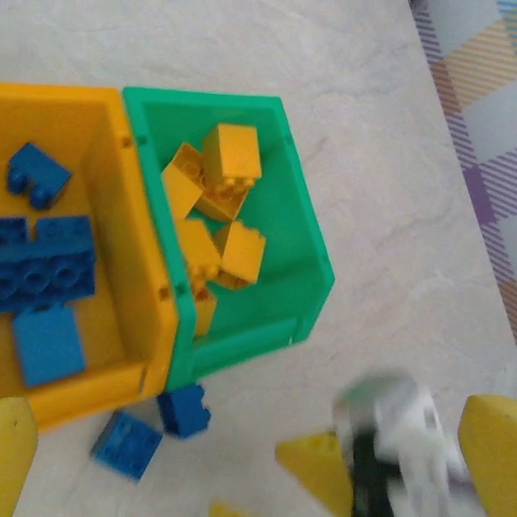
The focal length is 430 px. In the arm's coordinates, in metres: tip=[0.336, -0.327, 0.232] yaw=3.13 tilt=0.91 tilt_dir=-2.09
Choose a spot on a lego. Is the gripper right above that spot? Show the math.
Lego: at (125, 446)
Where the gripper would land: (80, 405)
Gap right in the picture ≈ 0.033 m
Gap up in the picture ≈ -0.025 m
Picture right, in the arm's axes = (cos(yaw), sin(yaw)) = (cos(3.13), sin(3.13)) = (-1.000, 0.012)
Picture up, in the arm's axes = (-sin(yaw), cos(yaw)) = (-0.012, -1.000)
Move = gap right × picture right + gap up × picture up = 0.033 × (-1.000, 0.012) + (-0.025) × (-0.012, -1.000) = (-0.033, 0.025) m
New position = tip + move = (0.336, -0.327) + (-0.033, 0.025) = (0.303, -0.302) m
Distance to move = √((-0.033)² + 0.025²) = 0.041 m
Lined up (within 0.02 m)? 0.041 ≥ 0.02, so no
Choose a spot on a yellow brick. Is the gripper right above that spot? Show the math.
Yellow brick: at (241, 244)
Where the gripper would land: (80, 405)
Gap right in the picture ≈ 0.104 m
Gap up in the picture ≈ 0.112 m
Picture right, in the arm's axes = (cos(yaw), sin(yaw)) = (cos(3.13), sin(3.13)) = (-1.000, 0.012)
Picture up, in the arm's axes = (-sin(yaw), cos(yaw)) = (-0.012, -1.000)
Move = gap right × picture right + gap up × picture up = 0.104 × (-1.000, 0.012) + 0.112 × (-0.012, -1.000) = (-0.105, -0.111) m
New position = tip + move = (0.336, -0.327) + (-0.105, -0.111) = (0.231, -0.438) m
Distance to move = √((-0.105)² + (-0.111)²) = 0.153 m
Lined up (within 0.02 m)? 0.153 ≥ 0.02, so no
